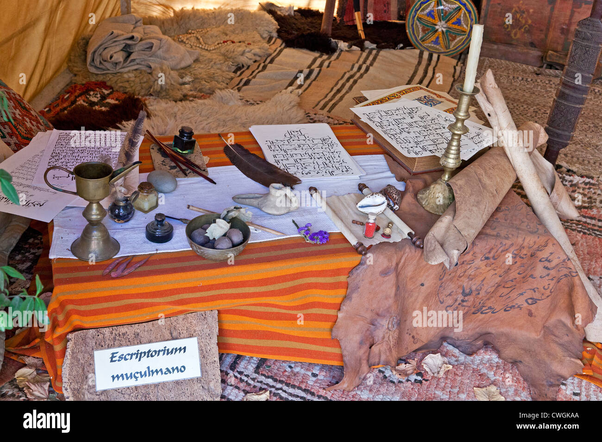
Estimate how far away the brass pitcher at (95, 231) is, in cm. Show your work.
Endpoints: (95, 161), (95, 262)
Actual size ≈ 26.3 cm
Apparent size = 262 - 161 = 101 px
Focal length ≈ 530 px
Distance from the camera = focal length * actual size / apparent size = 530 * 26.3 / 101 = 138.0 cm
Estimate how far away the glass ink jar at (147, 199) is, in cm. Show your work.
Endpoints: (146, 181), (146, 213)
Actual size ≈ 9.6 cm
Apparent size = 213 - 181 = 32 px
Distance from the camera = focal length * actual size / apparent size = 530 * 9.6 / 32 = 159.0 cm
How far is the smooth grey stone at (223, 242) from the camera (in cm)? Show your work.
Endpoints: (214, 244), (232, 244)
Actual size ≈ 4.9 cm
Apparent size = 232 - 214 = 18 px
Distance from the camera = focal length * actual size / apparent size = 530 * 4.9 / 18 = 144.3 cm
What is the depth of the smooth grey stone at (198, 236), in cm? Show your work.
Endpoints: (193, 230), (204, 245)
Actual size ≈ 4.9 cm
Apparent size = sqrt((204 - 193)^2 + (245 - 230)^2) = 19 px
Distance from the camera = focal length * actual size / apparent size = 530 * 4.9 / 19 = 136.7 cm
